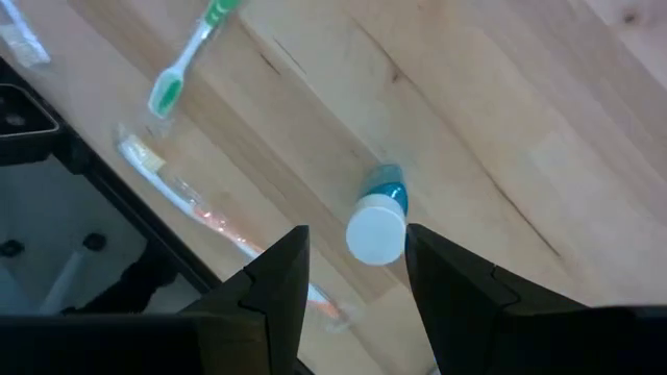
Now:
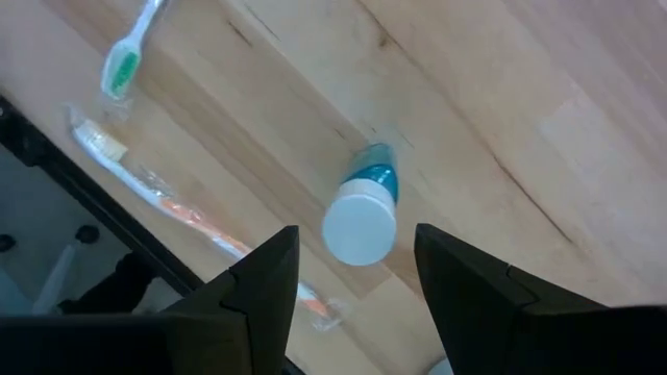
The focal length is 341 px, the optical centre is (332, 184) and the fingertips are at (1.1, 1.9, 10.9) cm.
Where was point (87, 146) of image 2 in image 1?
[130, 158]
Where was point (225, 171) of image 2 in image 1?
[252, 184]
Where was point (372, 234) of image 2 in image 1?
[387, 242]
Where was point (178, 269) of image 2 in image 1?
[200, 269]
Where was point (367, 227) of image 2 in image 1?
[384, 232]
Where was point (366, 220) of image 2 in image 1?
[383, 226]
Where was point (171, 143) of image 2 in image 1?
[205, 158]
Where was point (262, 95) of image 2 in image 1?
[287, 118]
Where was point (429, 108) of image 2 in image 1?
[434, 135]
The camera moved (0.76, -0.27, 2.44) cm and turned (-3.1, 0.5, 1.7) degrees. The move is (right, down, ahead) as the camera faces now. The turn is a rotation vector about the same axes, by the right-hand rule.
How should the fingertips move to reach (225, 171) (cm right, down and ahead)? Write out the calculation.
In image 1: (252, 184)
Lens distortion: small
With the camera's turn undone = (252, 184) rotated by (3.1, -0.5, -1.7) degrees = (249, 168)
Shift in x = 249 - 225 = 24 px
Pixels from centre = 249 - 332 = -83 px
Depth = (focal length * move right - pixels from centre * move ahead) / shift = (341 * 0.76 - (-83) * 2.44) / 24 = (259.16 - (-202.52)) / 24 = 461.68 / 24 = 19.2 cm
Right of the camera = (x - centre x) * depth / focal length = (225 - 332) * 19.2 / 341 = -6.0 cm
Down from the camera = (y - centre y) * depth / focal length = (171 - 184) * 19.2 / 341 = -0.7 cm
Offset = (right, down, depth) - fingertips = (-6.0, -0.7, 19.2) - (1.1, 1.9, 10.9) = (-7.1, -2.6, 8.3) cm
Between the fingers? no
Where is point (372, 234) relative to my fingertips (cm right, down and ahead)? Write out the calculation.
In image 1: (387, 242)
Lens distortion: small
With the camera's turn undone = (387, 242) rotated by (3.1, -0.5, -1.7) degrees = (385, 222)
Shift in x = 385 - 372 = 13 px
Pixels from centre = 385 - 332 = 53 px
Depth = (focal length * move right - pixels from centre * move ahead) / shift = (341 * 0.76 - 53 * 2.44) / 13 = (259.16 - 129.32) / 13 = 129.84 / 13 = 10.0 cm
Right of the camera = (x - centre x) * depth / focal length = (372 - 332) * 10.0 / 341 = 1.2 cm
Down from the camera = (y - centre y) * depth / focal length = (234 - 184) * 10.0 / 341 = 1.5 cm
Offset = (right, down, depth) - fingertips = (1.2, 1.5, 10.0) - (1.1, 1.9, 10.9) = (0.1, -0.4, -0.9) cm
Between the fingers? yes
